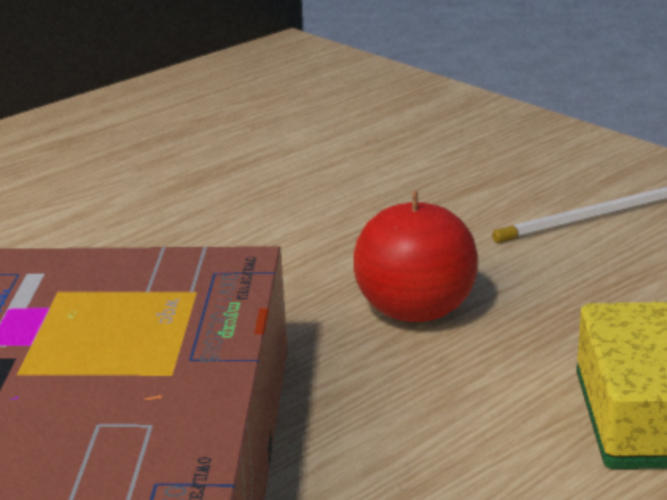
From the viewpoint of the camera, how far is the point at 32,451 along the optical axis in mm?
415

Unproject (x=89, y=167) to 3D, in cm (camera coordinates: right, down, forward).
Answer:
(-15.9, -5.4, 77.1)

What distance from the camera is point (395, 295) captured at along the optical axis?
56.4 cm

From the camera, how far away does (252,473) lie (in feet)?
1.439

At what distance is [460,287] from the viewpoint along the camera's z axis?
568 millimetres

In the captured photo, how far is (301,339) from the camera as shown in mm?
580

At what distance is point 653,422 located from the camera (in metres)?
0.475

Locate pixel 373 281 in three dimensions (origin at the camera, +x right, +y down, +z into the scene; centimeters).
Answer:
(1.9, 1.5, 56.8)

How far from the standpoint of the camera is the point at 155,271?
527mm

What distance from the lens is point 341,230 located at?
0.680m
